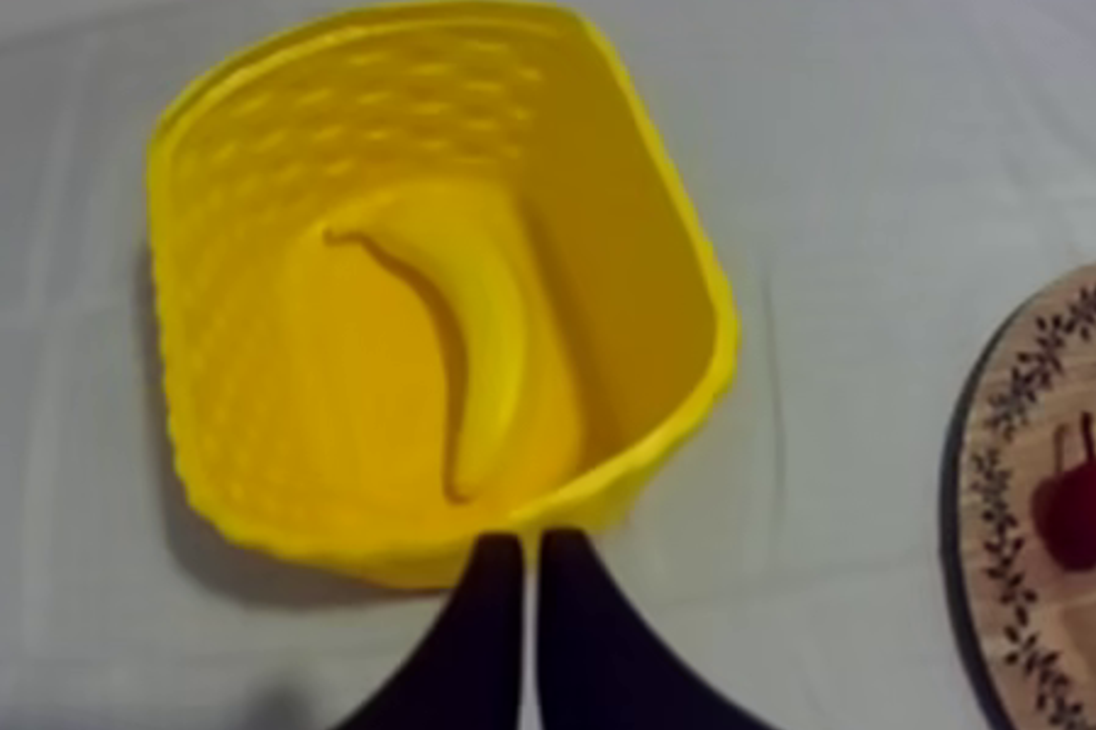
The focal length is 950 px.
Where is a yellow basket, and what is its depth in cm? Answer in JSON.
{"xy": [457, 89], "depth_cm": 39.9}
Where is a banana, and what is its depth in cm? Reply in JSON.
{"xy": [440, 223], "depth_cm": 44.5}
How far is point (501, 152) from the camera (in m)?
0.427
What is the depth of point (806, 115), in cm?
49.5
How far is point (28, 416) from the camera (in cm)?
43.1
